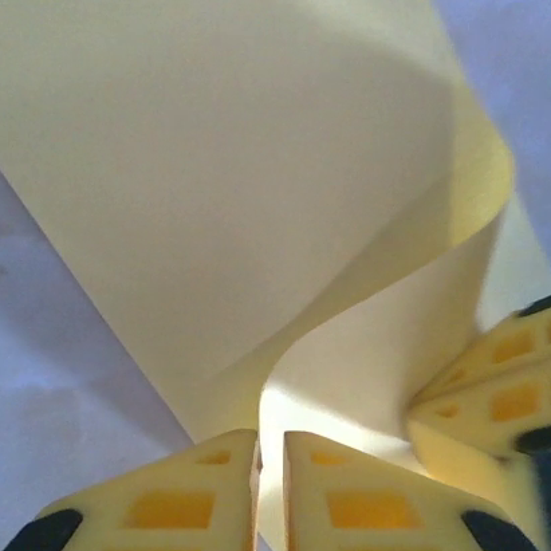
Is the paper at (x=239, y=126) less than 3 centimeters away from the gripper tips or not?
No
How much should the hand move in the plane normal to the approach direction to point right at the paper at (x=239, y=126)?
0.7 centimeters left, 5.0 centimeters up
